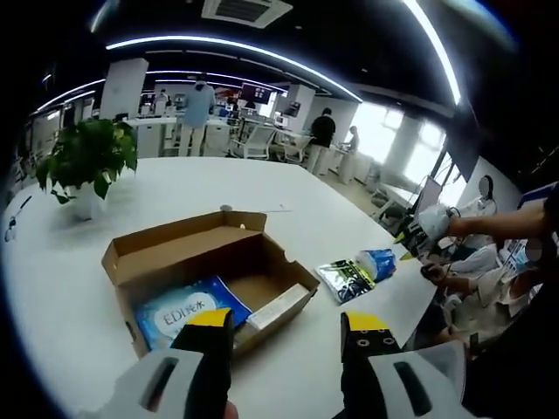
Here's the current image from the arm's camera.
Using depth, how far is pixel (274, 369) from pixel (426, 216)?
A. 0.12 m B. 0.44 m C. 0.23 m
B
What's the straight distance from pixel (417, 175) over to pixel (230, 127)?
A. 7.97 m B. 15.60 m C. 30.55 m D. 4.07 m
D
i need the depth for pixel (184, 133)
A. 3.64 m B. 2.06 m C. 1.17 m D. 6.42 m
B
